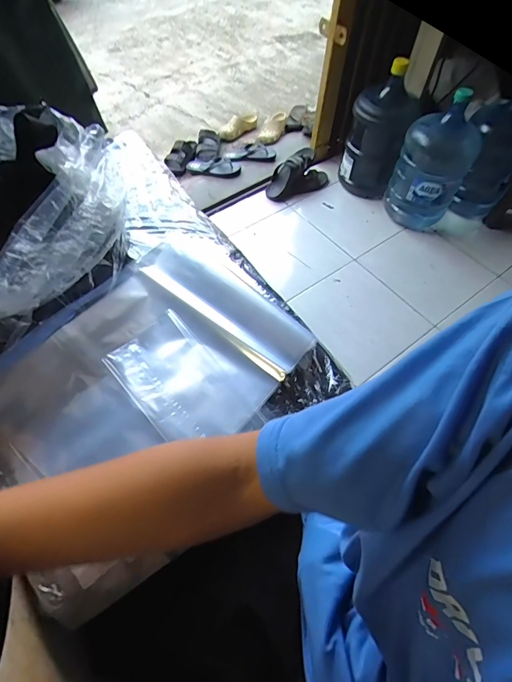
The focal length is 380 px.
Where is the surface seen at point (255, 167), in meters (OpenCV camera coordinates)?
(-0.001, -0.854, 1.870)

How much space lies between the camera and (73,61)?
883mm

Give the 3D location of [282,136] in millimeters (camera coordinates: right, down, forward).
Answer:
(139, -1096, 2040)

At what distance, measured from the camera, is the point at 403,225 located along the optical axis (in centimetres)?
160.2

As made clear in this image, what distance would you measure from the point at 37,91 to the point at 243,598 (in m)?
1.008

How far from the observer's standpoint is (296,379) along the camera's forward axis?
0.553m

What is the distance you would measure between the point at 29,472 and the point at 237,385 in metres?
0.285

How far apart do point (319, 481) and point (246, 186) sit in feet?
6.130

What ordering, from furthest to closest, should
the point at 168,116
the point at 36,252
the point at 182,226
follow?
the point at 168,116
the point at 182,226
the point at 36,252

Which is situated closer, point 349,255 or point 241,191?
point 349,255

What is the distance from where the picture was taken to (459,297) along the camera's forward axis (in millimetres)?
1433

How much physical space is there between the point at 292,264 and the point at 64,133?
1.044 metres

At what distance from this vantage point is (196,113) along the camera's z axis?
7.440 ft

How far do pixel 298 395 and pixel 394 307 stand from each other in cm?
100.0

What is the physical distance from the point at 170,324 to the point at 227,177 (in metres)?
1.490

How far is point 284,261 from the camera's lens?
1.541 metres

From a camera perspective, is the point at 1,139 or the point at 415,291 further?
the point at 415,291

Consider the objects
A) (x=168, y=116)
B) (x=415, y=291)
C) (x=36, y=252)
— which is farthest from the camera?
(x=168, y=116)

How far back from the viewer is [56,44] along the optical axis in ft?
2.731

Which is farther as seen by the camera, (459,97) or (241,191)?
(241,191)

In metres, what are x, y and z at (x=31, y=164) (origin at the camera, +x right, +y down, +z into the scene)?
(-0.345, -0.272, 0.586)

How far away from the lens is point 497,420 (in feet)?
0.577

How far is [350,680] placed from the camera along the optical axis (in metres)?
0.353
